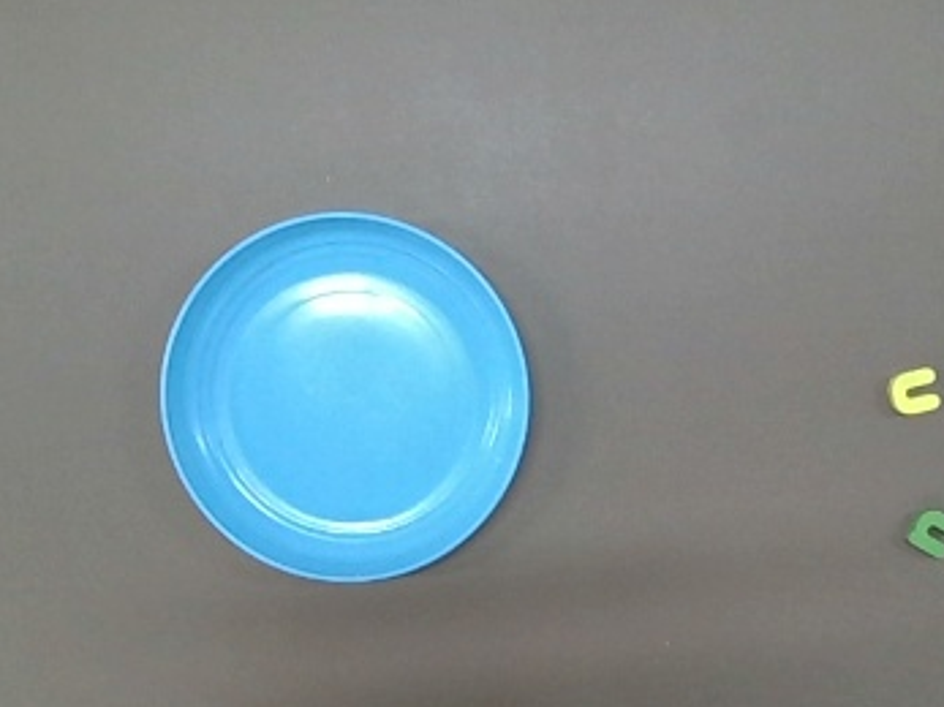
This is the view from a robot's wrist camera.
width across the blue plate: 0.20m
the blue plate depth from viewpoint: 0.58m
